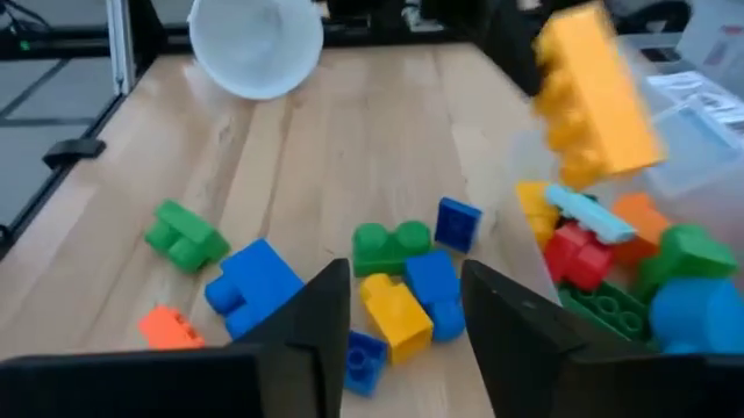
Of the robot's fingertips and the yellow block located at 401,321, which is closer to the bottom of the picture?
the yellow block located at 401,321
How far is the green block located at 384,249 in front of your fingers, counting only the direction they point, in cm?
16.2
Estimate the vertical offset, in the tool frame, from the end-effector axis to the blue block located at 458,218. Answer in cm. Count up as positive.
-5.5
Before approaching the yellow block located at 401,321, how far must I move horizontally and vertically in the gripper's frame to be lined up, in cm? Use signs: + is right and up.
0.6, -9.7
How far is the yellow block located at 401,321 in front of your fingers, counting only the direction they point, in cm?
10.7
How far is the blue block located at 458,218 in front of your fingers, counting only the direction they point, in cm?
17.9
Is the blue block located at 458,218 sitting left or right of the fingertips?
right
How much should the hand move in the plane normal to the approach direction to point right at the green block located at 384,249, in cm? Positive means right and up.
-0.4, -7.2
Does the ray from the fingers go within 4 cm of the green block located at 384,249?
no
